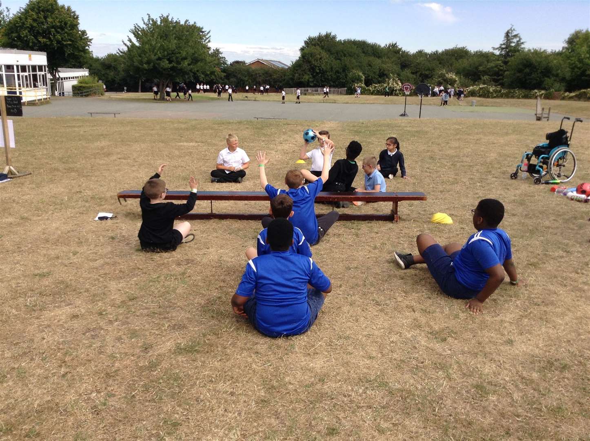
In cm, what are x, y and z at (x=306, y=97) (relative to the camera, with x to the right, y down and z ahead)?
(148, -1570, 5806)

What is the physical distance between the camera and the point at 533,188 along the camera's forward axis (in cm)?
1005

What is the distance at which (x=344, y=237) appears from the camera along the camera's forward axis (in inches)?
271

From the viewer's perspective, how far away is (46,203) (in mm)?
8445

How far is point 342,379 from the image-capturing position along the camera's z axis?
3.59m

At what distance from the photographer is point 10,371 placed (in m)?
3.65

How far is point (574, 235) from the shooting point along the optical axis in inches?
279

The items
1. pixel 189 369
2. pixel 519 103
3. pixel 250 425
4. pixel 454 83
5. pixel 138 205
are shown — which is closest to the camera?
pixel 250 425

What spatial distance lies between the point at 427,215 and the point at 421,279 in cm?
278

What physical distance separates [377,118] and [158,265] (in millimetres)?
22486

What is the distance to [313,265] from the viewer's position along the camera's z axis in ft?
12.9

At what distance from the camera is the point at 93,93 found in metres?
51.7

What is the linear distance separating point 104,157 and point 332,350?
11033mm

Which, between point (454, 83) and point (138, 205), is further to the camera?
point (454, 83)

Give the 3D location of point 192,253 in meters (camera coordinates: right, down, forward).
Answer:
(-1.38, 0.45, 6.14)

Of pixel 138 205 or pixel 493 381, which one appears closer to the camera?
pixel 493 381

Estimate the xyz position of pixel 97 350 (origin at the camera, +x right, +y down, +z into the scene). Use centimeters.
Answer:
(-171, 113, 395)

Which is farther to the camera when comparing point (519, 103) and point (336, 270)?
point (519, 103)

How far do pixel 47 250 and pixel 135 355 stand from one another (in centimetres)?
317

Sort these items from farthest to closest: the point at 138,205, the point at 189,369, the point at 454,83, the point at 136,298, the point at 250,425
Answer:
the point at 454,83 → the point at 138,205 → the point at 136,298 → the point at 189,369 → the point at 250,425

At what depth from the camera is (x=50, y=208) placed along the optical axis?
820 cm

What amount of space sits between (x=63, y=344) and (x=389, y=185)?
7.83 metres

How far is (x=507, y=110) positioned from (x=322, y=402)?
124 feet
